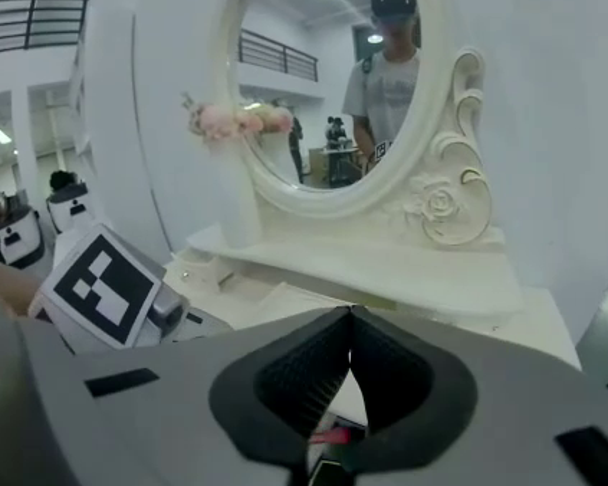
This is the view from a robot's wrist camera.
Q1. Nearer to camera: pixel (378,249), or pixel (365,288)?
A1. pixel (365,288)

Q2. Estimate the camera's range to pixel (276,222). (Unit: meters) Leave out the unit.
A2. 0.52

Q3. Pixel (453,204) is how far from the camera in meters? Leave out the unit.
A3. 0.28

